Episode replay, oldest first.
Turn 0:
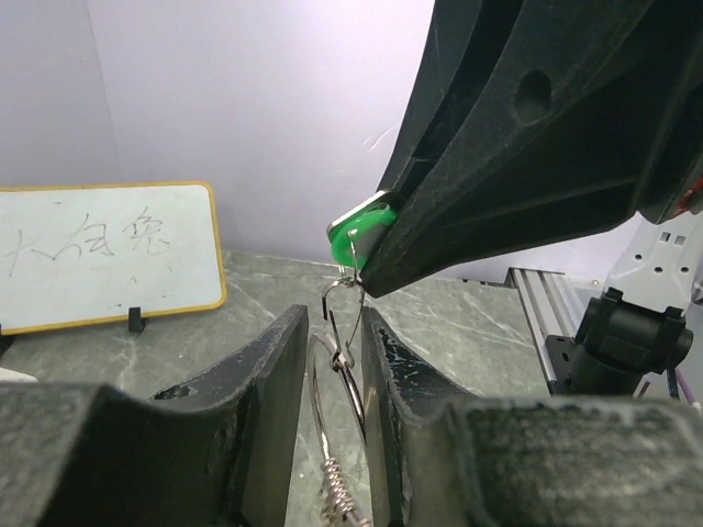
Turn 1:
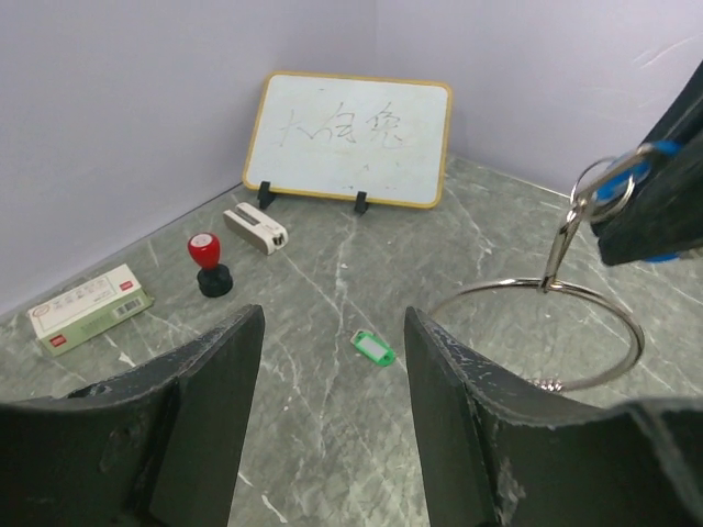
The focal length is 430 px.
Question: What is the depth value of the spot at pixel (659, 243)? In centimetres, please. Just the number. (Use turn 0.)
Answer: 36.8

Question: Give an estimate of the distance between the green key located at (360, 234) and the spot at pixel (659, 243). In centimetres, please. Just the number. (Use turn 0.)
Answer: 35.9

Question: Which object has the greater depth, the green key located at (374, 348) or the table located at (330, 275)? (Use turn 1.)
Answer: table

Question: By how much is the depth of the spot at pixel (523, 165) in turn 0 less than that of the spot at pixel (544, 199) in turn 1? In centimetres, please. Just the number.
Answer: 56.0

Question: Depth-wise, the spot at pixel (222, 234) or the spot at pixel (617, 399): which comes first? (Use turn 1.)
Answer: spot at pixel (617, 399)

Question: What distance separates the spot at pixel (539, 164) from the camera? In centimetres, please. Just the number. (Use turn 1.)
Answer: 73.0

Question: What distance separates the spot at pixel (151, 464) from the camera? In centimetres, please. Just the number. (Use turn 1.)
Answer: 6.8

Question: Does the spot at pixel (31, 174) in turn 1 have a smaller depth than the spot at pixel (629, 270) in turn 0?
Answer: No.

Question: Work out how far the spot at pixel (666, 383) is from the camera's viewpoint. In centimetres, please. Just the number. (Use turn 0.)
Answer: 51.2

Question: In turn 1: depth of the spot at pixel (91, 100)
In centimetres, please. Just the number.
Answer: 50.7

